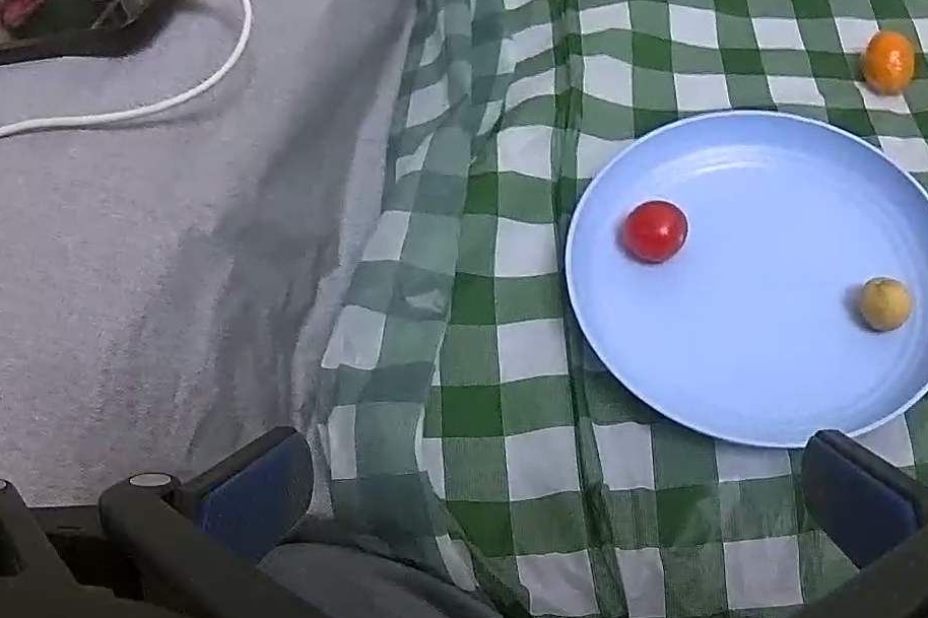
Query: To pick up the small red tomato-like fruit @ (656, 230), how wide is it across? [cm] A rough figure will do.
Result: 3 cm
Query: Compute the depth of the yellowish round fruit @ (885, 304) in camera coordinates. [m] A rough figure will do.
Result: 0.34 m
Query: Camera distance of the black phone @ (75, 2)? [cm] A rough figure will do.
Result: 28 cm
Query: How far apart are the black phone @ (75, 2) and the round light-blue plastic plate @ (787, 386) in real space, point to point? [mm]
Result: 378 mm
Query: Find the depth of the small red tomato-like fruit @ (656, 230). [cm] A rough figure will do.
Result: 37 cm
